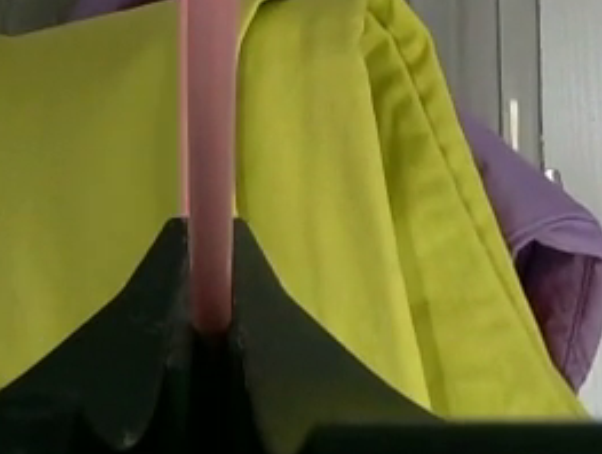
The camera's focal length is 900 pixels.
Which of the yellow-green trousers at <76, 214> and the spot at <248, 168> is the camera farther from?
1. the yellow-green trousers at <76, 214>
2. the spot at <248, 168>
1. the yellow-green trousers at <76, 214>
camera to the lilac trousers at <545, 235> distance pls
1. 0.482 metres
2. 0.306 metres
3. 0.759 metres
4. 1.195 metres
2. 0.306 metres
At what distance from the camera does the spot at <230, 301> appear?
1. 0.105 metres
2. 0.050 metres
1. 0.105 metres
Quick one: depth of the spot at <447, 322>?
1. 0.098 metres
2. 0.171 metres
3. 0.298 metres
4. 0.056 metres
3. 0.298 metres
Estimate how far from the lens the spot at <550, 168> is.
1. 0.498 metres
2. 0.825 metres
1. 0.498 metres
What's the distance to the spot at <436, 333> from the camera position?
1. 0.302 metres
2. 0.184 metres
1. 0.302 metres
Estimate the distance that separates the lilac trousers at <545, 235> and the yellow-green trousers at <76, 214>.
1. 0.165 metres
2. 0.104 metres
1. 0.165 metres
